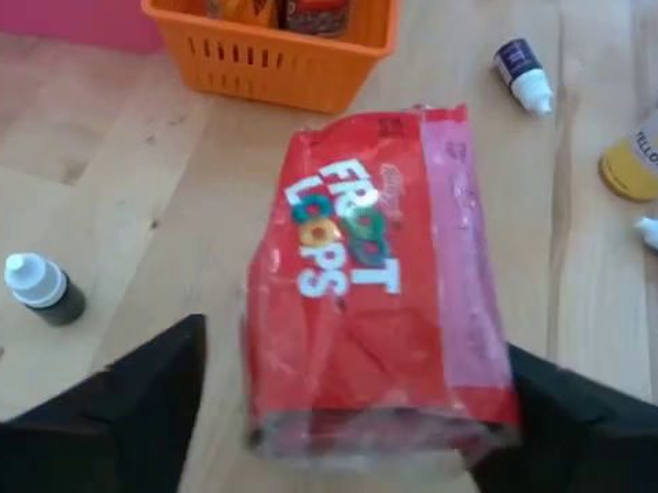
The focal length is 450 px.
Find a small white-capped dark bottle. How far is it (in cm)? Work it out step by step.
Position in the image: (40, 284)
Edge pixels: (29, 307), (58, 268)
Span in the image = √((58 − 29)² + (307 − 268)²) = 49 px
Actual span ≈ 1.7 cm
Distance from the camera = focal length × actual span ÷ span in the image = 450 × 1.7 ÷ 49 = 15.6 cm
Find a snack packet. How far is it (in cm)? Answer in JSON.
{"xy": [375, 354], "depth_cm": 7.0}
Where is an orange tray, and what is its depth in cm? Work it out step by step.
Position in the image: (245, 61)
Edge pixels: (173, 56), (383, 56)
Span in the image = 383 − 173 = 210 px
Actual span ≈ 10.0 cm
Distance from the camera = focal length × actual span ÷ span in the image = 450 × 10.0 ÷ 210 = 21.4 cm
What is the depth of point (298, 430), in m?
0.07
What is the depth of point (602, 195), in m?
0.24
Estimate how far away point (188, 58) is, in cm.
21.5
